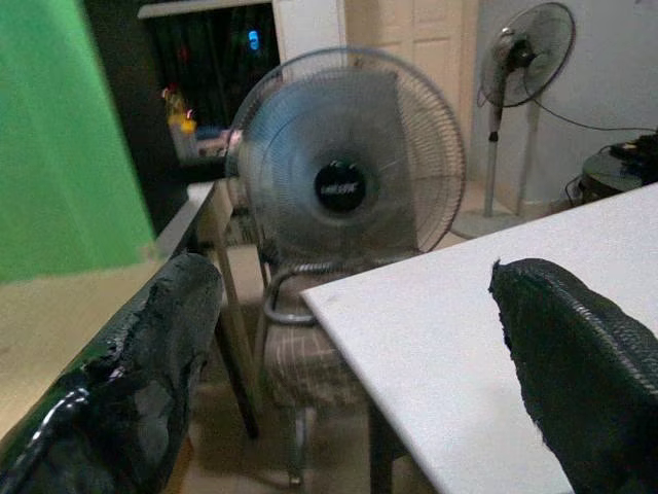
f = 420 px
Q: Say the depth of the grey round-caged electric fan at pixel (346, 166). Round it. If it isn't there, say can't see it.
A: Estimated at 71 cm.
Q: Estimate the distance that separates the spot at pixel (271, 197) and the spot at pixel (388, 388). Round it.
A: I'd say 52 cm.
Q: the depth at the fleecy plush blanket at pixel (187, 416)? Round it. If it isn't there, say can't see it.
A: can't see it
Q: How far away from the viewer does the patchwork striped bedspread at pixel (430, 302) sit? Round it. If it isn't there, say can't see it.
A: can't see it
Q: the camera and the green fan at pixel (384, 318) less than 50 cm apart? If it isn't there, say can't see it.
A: can't see it
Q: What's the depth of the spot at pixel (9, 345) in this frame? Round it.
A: Roughly 39 cm from the viewpoint.
